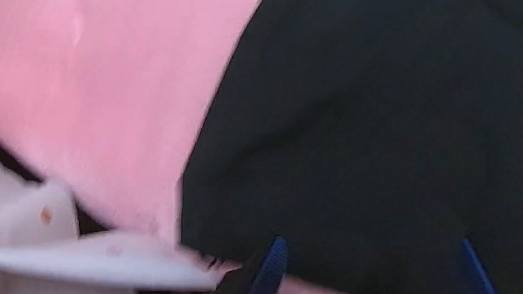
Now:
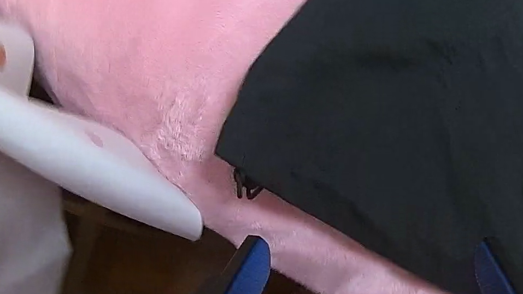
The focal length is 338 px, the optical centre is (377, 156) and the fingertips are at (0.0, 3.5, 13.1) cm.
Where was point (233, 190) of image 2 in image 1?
[207, 264]
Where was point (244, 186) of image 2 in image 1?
[217, 258]
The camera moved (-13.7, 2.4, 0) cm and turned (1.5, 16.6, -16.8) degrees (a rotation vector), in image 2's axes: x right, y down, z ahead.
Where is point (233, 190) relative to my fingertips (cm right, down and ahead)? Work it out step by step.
In image 1: (207, 264)
Lens distortion: too large to triangulate
Depth ≈ 18.2 cm
Right of the camera ≈ -8.3 cm
Down from the camera ≈ 2.0 cm
From the fingertips = (right, down, depth) - fingertips = (-8.3, 2.0, 18.2) - (0.0, 3.5, 13.1) = (-8.3, -1.5, 5.1) cm
Would the fingertips close on that exact spot? no
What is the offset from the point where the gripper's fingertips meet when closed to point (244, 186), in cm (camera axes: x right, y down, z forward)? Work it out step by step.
In image 1: (217, 258)
Lens distortion: too large to triangulate
Depth ≈ 18.3 cm
Right of the camera ≈ -7.6 cm
Down from the camera ≈ 1.8 cm
From the fingertips = (right, down, depth) - fingertips = (-7.6, 1.8, 18.3) - (0.0, 3.5, 13.1) = (-7.6, -1.7, 5.2) cm
Would the fingertips close on that exact spot? no
